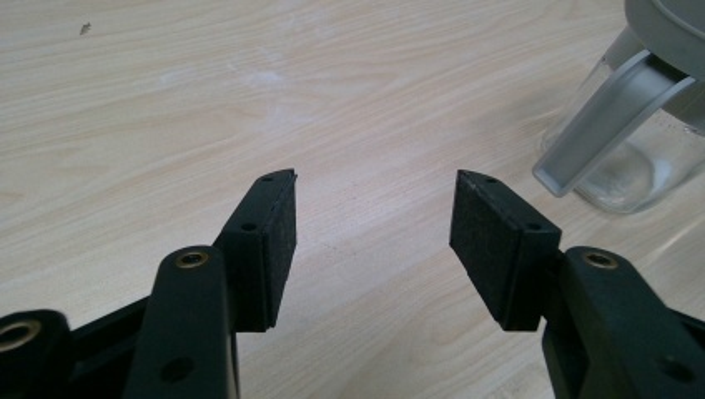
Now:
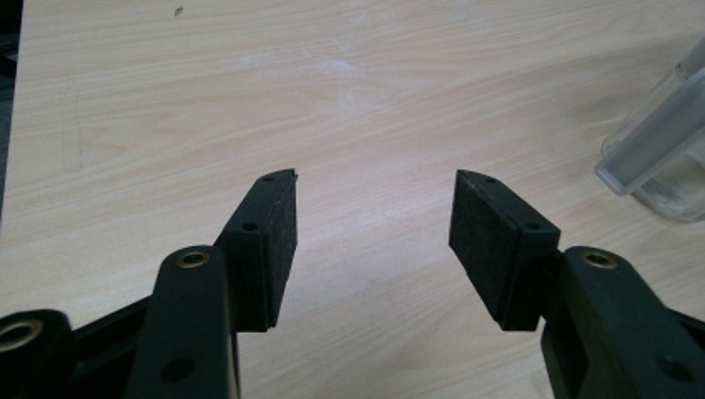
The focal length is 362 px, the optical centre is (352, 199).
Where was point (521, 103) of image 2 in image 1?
[460, 102]
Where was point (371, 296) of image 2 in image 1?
[305, 335]
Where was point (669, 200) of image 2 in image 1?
[608, 193]
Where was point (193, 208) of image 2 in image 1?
[104, 257]
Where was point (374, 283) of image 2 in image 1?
[308, 320]
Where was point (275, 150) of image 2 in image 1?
[196, 180]
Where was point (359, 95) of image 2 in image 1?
[289, 108]
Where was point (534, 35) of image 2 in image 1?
[471, 28]
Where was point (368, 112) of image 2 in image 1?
[298, 126]
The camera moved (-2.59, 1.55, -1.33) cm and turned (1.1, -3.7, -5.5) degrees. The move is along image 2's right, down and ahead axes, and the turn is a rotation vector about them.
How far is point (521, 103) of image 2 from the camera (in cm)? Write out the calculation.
Match in image 1: (460, 102)
Lens distortion: small
With the camera's turn undone = (460, 102) rotated by (-1.1, 3.7, 5.5) degrees = (494, 119)
Disparity in x = 494 − 521 = -27 px
Pixels from centre = 494 − 352 = 142 px
Depth = (focal length × move right − pixels from centre × move ahead) / disparity = (362 × (-2.59) − 142 × (-1.33)) / (-27) = (-937.58 − (-188.86)) / (-27) = -748.72 / (-27) = 27.7 cm
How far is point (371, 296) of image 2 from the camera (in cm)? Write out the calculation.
Match in image 1: (305, 335)
Lens distortion: small
With the camera's turn undone = (305, 335) rotated by (-1.1, 3.7, 5.5) degrees = (315, 338)
Disparity in x = 315 − 371 = -56 px
Pixels from centre = 315 − 352 = -37 px
Depth = (focal length × move right − pixels from centre × move ahead) / disparity = (362 × (-2.59) − (-37) × (-1.33)) / (-56) = (-937.58 − 49.21) / (-56) = -986.79 / (-56) = 17.6 cm
